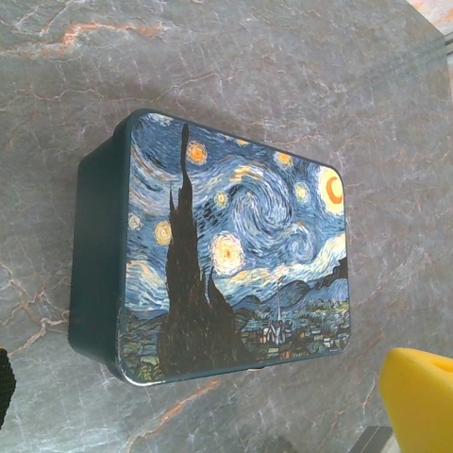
> Lateral shift needed to align the end effector with the painted box at (209, 255) (cm)? Answer in a sentence.
It's 0.8 cm right.
> With 5.2 cm more along my pointing direction, would I still be short of the painted box at (209, 255)? Write 1 for yes and 0 for no.
1
